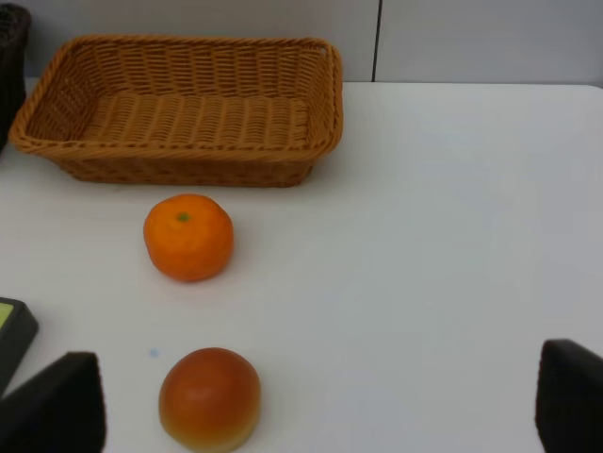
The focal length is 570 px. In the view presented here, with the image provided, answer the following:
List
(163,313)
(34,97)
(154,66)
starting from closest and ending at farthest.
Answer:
(163,313) → (34,97) → (154,66)

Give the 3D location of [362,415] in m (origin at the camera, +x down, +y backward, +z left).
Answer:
(0.130, -0.399, -0.040)

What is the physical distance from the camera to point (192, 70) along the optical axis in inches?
25.65

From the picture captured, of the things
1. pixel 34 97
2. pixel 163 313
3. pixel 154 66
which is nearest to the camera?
pixel 163 313

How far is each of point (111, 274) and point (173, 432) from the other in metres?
0.17

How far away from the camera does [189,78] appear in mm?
658

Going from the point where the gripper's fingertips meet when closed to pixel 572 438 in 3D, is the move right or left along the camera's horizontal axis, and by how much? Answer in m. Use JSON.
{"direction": "right", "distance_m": 0.046}

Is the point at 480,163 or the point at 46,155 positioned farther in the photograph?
the point at 480,163

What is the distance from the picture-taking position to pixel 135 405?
40.5cm

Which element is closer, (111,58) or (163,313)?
(163,313)

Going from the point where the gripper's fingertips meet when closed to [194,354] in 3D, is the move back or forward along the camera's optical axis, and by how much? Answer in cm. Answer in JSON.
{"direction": "forward", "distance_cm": 26.2}

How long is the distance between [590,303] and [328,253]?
0.21m

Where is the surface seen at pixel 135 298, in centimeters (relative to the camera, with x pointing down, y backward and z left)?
(5.8, -46.9, 13.7)

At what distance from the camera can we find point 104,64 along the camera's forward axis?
25.64 inches

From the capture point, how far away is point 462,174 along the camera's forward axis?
0.57 m

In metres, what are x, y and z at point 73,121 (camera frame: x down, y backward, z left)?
(-0.113, -0.613, 0.244)

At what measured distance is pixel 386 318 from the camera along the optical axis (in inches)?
17.92

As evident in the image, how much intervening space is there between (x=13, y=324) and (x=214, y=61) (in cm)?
35.9

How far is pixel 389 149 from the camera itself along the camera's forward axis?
1.976 ft

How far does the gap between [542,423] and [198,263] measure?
360 millimetres

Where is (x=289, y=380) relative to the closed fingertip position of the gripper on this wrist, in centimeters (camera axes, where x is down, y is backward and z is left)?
(8.1, -29.7, 1.3)

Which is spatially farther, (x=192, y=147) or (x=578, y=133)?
(x=578, y=133)

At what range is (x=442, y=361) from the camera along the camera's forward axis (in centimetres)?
42.8

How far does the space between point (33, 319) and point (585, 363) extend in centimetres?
42.6

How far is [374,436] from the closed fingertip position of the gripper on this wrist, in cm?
29.4

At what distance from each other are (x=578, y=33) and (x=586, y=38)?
12 millimetres

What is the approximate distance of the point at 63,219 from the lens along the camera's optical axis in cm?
53.1
